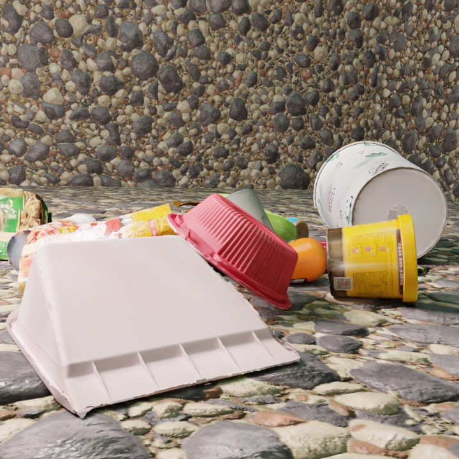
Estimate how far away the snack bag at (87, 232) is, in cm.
78.5
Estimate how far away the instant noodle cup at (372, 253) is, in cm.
79.7
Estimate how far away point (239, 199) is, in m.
1.078
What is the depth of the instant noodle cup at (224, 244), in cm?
73.4
